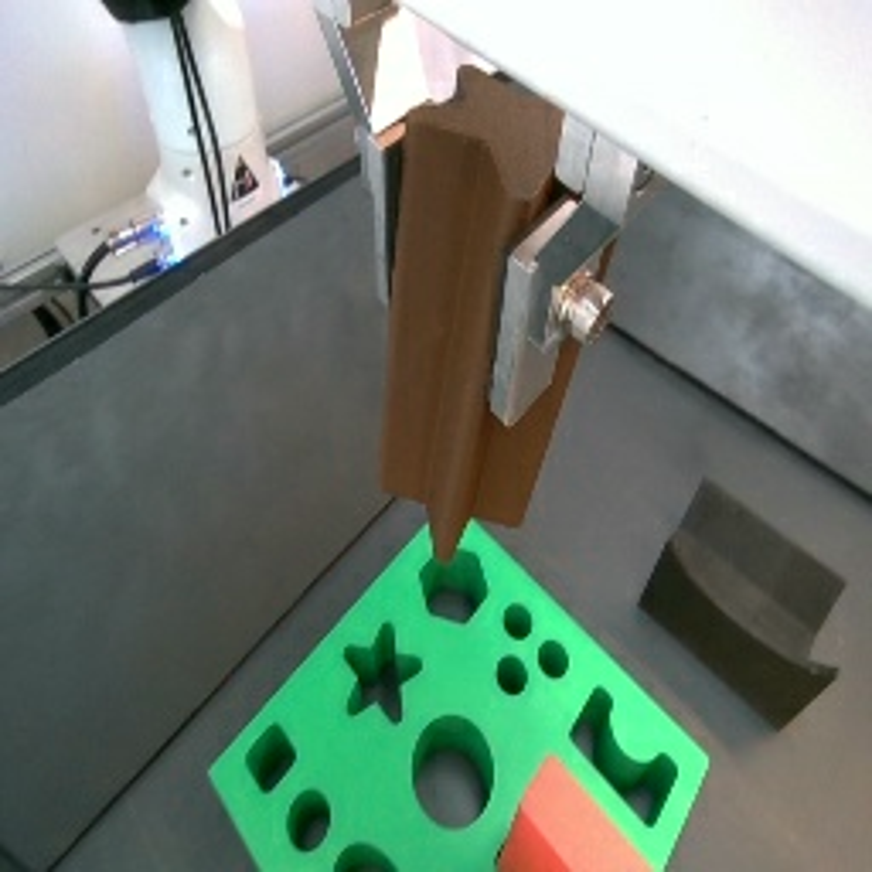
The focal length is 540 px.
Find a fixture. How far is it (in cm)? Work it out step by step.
Position in the image: (740, 587)
Edge pixels: (699, 656), (795, 550)
Size in pixels = √((795 - 699)² + (656 - 550)²) = 143 px
Real size ≈ 11.1 cm
Depth = focal length · real size / size in pixels = 540 · 11.1 / 143 = 41.9 cm
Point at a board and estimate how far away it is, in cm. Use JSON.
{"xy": [461, 734], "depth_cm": 36.9}
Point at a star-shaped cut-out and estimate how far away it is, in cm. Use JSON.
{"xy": [376, 669], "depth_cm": 40.4}
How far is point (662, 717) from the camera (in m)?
0.355
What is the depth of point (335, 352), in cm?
47.2
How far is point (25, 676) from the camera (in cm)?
33.9
